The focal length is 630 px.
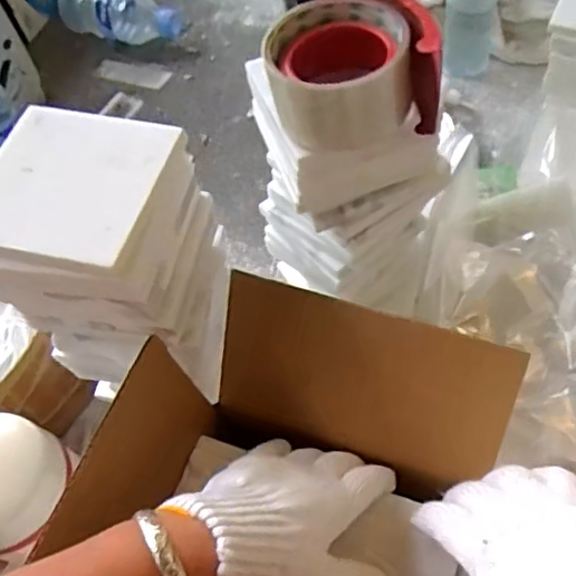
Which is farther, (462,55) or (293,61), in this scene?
(462,55)

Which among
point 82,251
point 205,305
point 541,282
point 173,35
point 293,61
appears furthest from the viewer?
point 173,35

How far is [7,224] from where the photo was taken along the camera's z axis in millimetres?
367

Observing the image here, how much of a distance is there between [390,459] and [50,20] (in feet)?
2.524

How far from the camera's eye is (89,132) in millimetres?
393

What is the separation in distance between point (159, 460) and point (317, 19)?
0.976 feet

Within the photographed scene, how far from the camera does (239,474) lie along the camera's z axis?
0.365m

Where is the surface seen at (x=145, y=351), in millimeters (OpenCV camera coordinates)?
(-87, 40, 400)

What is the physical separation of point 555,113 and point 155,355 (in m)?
0.506

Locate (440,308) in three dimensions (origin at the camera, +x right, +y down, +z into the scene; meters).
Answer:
(0.135, 0.018, 0.549)

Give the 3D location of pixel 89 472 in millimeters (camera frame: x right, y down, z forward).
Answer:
(-113, 107, 366)

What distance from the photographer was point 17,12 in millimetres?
907

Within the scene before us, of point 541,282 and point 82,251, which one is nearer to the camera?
point 82,251

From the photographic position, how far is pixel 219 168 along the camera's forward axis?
780 mm

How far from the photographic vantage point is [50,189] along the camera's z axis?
0.378m

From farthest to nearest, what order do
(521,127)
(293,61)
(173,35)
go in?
(173,35) → (521,127) → (293,61)

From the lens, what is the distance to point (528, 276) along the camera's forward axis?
0.575 metres

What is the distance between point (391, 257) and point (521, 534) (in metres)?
0.287

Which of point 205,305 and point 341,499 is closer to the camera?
point 341,499

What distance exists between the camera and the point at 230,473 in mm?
375

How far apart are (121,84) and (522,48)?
51.0cm

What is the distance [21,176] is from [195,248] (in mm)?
105

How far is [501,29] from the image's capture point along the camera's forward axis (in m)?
0.787
